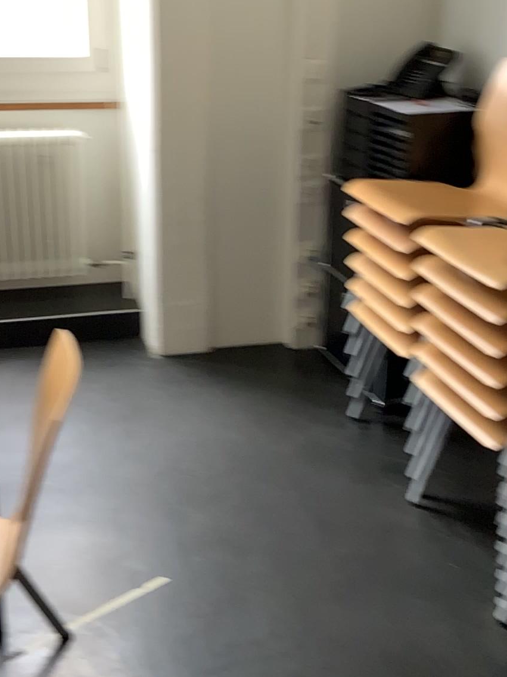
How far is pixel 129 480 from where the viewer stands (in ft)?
9.56

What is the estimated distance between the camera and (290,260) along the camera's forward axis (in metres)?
3.70

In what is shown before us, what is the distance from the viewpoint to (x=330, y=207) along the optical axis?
344 cm

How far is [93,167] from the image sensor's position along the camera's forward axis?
12.9ft

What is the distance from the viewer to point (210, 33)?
10.9ft

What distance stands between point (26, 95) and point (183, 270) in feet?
3.19

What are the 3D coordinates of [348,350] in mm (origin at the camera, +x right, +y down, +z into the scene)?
(316, 39, 3166)

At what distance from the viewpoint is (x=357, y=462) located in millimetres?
3058

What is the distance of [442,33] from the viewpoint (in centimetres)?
350

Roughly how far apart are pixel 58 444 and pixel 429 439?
1.17m

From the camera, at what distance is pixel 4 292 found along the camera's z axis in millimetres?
3858

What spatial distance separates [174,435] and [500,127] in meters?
1.43

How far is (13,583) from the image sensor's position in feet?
7.84

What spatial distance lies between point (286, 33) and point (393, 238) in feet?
3.74

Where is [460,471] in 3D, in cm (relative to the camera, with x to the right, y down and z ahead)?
(59, 38, 274)

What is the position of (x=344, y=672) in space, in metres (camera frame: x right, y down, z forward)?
(0.20, 0.75, 2.20)
